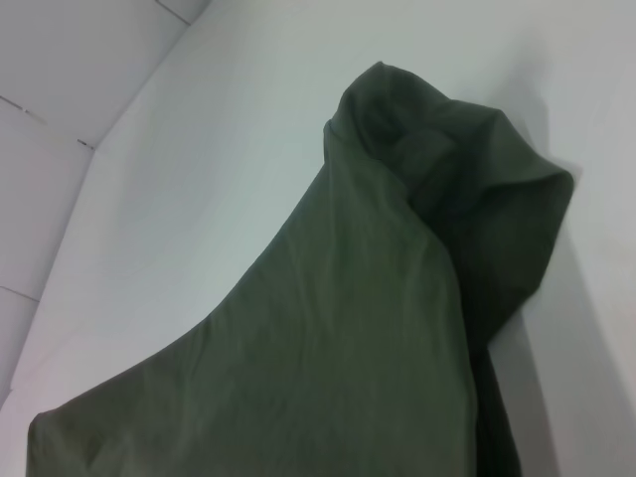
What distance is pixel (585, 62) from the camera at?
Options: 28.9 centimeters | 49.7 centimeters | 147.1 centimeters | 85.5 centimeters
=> 28.9 centimeters
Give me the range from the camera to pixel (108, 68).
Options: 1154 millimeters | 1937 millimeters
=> 1154 millimeters
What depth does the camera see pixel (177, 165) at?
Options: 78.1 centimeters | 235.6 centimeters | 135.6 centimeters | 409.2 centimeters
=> 78.1 centimeters
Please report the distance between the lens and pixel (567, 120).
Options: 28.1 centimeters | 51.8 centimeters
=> 28.1 centimeters
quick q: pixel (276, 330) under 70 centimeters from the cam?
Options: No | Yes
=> Yes
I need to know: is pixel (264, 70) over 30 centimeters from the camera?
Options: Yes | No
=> Yes
